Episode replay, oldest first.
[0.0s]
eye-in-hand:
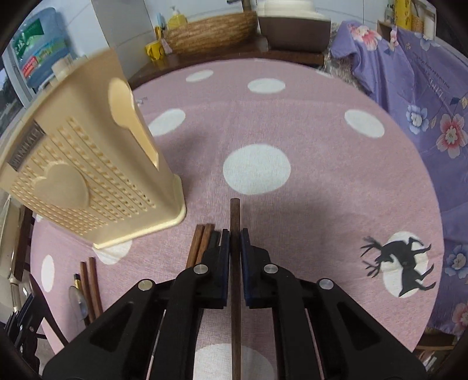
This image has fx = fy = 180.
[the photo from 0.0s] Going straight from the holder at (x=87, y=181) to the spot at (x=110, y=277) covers 11.8 centimeters.
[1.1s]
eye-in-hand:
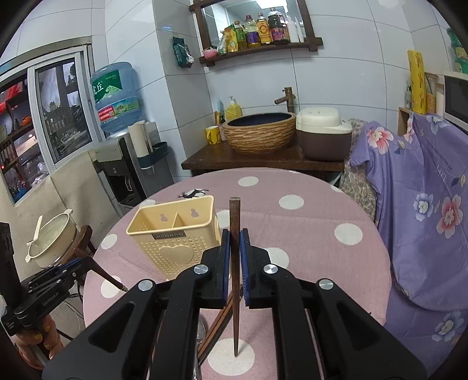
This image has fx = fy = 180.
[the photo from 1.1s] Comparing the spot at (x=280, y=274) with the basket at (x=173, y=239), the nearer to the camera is the spot at (x=280, y=274).
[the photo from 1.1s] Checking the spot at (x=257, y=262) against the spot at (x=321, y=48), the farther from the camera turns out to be the spot at (x=321, y=48).
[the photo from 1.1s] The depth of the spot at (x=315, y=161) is 66.0 centimeters.
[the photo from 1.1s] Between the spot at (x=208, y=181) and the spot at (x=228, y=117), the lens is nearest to the spot at (x=208, y=181).
